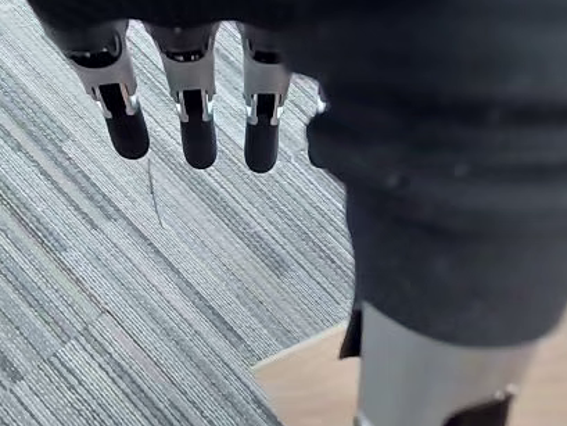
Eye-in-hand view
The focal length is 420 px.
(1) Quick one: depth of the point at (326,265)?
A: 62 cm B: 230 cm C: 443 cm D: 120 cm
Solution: A
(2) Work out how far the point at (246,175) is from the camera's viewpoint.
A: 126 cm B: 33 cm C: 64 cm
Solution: C
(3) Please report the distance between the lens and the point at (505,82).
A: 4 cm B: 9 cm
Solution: A
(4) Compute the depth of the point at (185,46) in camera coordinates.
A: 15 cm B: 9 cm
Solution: A
